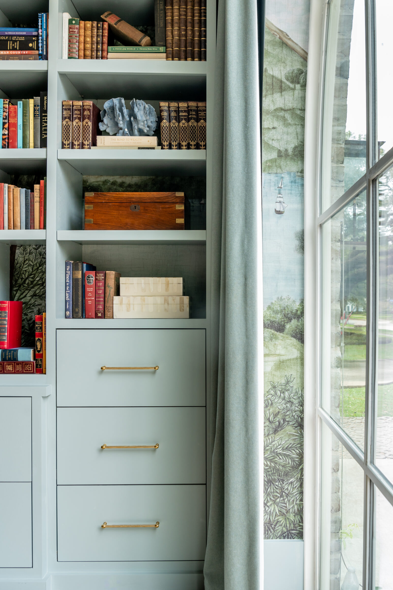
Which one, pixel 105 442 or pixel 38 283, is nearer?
pixel 105 442

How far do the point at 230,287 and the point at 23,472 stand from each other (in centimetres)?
107

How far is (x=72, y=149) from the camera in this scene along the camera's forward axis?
1686mm

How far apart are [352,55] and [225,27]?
44 centimetres

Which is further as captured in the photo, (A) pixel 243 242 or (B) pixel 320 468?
(B) pixel 320 468

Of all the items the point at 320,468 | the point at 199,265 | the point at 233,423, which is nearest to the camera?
the point at 233,423

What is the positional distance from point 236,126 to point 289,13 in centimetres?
65

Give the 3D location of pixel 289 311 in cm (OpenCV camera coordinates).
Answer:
(37, 7, 168)

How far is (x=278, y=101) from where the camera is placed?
1.68 meters

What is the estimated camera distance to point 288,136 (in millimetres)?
1676

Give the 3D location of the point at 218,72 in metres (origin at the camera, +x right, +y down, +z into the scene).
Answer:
(0.08, -0.81, 1.53)

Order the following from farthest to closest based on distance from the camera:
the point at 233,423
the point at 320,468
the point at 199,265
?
the point at 199,265
the point at 320,468
the point at 233,423

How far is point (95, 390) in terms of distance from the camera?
1.66 metres

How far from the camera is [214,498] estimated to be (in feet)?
4.85

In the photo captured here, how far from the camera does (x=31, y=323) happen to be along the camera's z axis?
1956 mm

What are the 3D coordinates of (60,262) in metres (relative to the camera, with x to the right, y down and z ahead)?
(-0.55, -0.13, 1.70)

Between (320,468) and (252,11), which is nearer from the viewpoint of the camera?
(252,11)

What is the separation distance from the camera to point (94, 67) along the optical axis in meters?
1.66

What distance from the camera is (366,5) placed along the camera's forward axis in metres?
1.04

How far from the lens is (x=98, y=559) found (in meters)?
1.64

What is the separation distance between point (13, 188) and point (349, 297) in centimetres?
135

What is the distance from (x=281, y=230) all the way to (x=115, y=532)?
1344 millimetres

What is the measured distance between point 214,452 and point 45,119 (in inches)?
56.6
